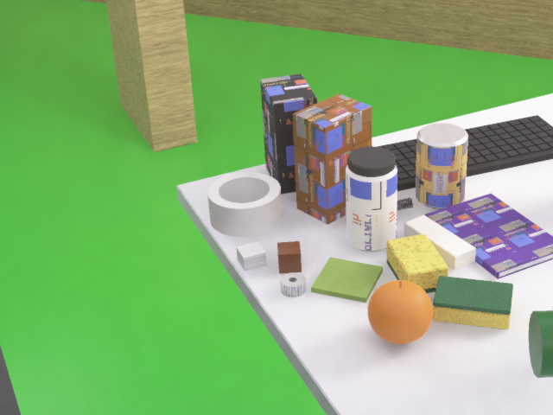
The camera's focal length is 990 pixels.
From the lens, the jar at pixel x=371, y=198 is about 1.34 m away.
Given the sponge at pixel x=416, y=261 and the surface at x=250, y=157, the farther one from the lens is the surface at x=250, y=157.
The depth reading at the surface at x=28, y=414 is 2.52 m.
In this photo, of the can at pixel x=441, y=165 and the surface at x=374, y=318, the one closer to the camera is the surface at x=374, y=318.
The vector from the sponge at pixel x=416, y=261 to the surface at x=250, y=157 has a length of 2.39 m.
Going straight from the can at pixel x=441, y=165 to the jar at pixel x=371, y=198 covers 0.16 m.
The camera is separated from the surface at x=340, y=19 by 4.65 m.
